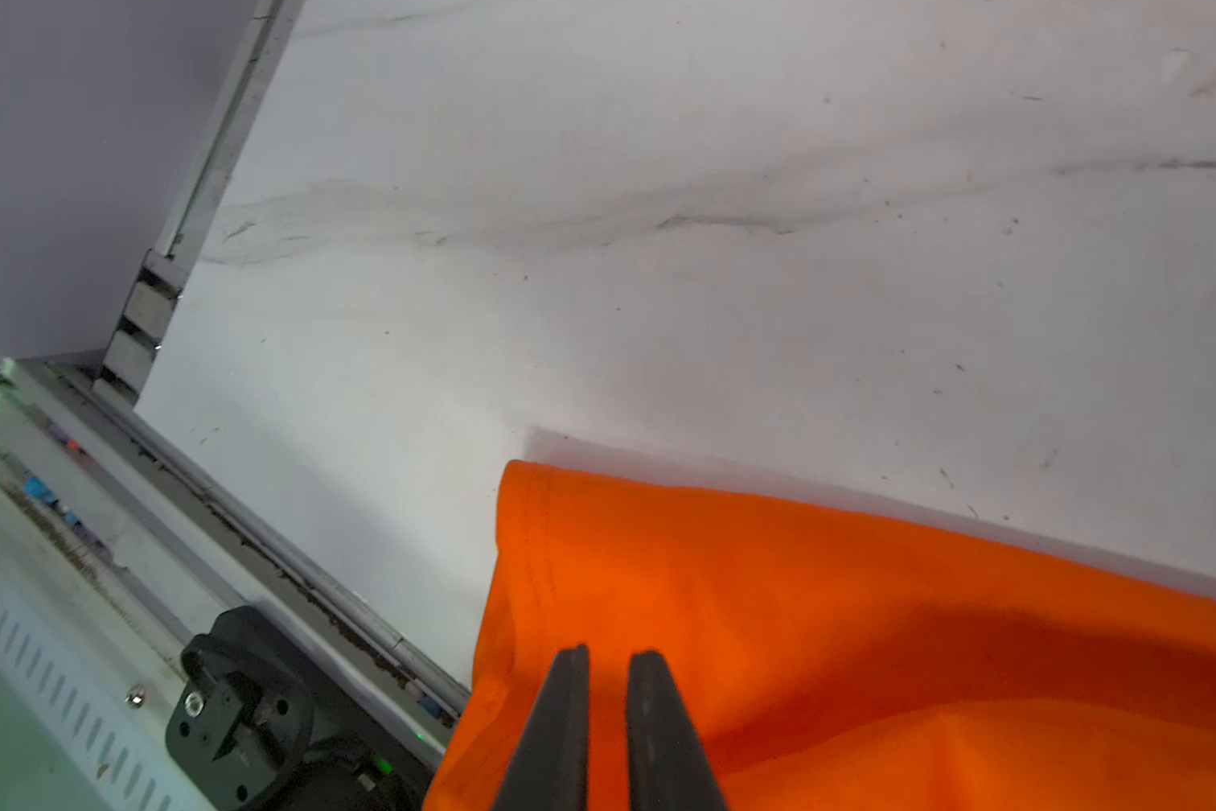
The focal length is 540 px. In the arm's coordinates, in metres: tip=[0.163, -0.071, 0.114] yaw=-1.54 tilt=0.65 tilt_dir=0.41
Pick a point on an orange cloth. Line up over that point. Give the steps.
Orange cloth: at (1182, 731)
Going straight down, the gripper lands at: (683, 578)
Gap right in the picture ≈ 0.119 m
Gap up in the picture ≈ -0.025 m
Picture right, in the arm's axes = (cos(yaw), sin(yaw)) = (cos(-1.54), sin(-1.54)) = (0.031, -1.000)
Picture up, in the arm's axes = (-sin(yaw), cos(yaw)) = (1.000, 0.031)
Move = gap right × picture right + gap up × picture up = 0.119 × (0.031, -1.000) + (-0.025) × (1.000, 0.031) = (-0.021, -0.120) m
New position = tip + move = (0.163, -0.071) + (-0.021, -0.120) = (0.142, -0.191) m
Length of the move = √((-0.021)² + (-0.120)²) = 0.122 m
Lined up before moving (within 0.02 m)? 0.122 ≥ 0.02, so no
